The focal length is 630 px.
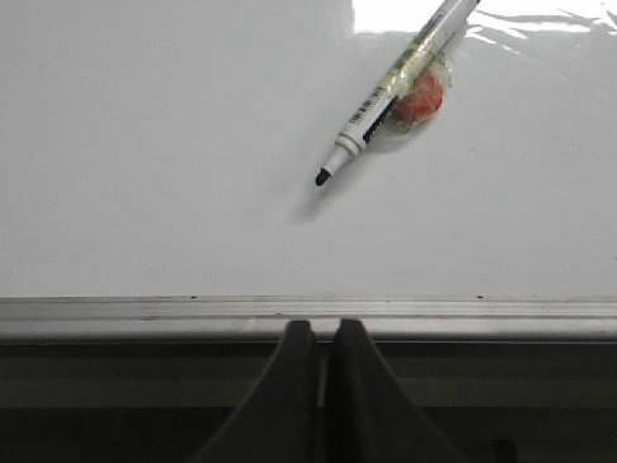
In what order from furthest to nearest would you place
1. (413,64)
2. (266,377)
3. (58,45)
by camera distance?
1. (58,45)
2. (413,64)
3. (266,377)

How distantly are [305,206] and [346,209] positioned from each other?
2.0cm

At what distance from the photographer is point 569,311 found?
0.992 ft

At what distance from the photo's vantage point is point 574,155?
0.319 metres

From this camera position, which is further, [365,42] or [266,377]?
[365,42]

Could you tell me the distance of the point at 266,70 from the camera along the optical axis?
1.069ft

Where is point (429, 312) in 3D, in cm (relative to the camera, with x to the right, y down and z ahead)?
(5.8, 3.8, 30.2)

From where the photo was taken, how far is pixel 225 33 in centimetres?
32.9

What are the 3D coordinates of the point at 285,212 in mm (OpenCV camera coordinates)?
(-11, -9, 312)

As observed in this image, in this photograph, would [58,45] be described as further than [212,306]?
Yes

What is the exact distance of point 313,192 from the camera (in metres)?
0.314

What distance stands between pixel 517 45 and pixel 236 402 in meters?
0.239

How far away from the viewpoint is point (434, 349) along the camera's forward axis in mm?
304

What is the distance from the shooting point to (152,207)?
31.2 cm

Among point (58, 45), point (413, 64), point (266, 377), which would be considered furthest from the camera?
point (58, 45)

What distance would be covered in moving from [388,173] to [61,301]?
16.8 cm

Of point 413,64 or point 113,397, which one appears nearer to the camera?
point 413,64

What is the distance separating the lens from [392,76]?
301 mm

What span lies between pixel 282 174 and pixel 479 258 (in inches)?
4.16

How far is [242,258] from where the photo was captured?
0.308 meters

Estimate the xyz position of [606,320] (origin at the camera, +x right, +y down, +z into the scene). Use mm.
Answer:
(141, 42, 300)

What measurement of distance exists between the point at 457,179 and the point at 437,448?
25.3 cm

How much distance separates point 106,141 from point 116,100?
2.2cm
